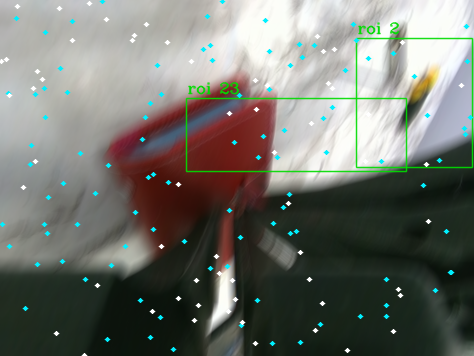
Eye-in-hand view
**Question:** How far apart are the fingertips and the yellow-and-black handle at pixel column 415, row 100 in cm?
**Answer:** roughly 35.3 centimetres

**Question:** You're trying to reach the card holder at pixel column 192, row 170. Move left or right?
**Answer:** left

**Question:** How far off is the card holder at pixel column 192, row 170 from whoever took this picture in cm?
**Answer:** roughly 12.1 centimetres

